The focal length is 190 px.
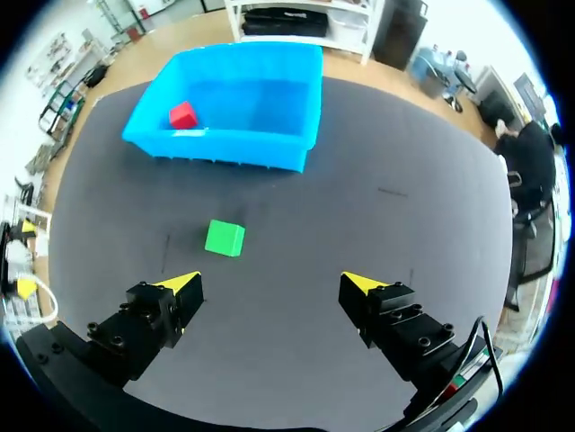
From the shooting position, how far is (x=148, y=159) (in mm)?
232

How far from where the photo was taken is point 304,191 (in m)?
0.209

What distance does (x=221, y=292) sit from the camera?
191mm

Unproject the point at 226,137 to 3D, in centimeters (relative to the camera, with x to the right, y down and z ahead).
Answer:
(-4.4, -6.2, 15.2)

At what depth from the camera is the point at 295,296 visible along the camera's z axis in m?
0.185

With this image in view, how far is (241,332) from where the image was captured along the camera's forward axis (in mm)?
179

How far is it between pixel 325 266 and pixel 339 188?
88 millimetres

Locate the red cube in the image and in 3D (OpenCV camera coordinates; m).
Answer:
(181, 113), at (-0.127, -0.128, 0.208)

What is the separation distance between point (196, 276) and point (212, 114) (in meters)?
0.231

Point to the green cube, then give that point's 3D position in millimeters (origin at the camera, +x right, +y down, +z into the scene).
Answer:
[225, 238], at (-49, 27, 175)

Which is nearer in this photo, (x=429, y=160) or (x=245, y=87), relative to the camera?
(x=429, y=160)

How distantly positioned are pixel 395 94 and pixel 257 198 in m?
1.518

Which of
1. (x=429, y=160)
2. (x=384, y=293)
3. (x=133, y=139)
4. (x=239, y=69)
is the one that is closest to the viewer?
(x=384, y=293)

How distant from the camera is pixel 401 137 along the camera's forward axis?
215 millimetres

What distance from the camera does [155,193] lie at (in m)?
0.223

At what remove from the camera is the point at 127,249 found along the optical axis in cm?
20.5

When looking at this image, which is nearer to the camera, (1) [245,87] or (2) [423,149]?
(2) [423,149]

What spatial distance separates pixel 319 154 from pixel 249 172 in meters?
0.085

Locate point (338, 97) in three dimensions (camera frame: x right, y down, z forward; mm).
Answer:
(89, -164, 234)
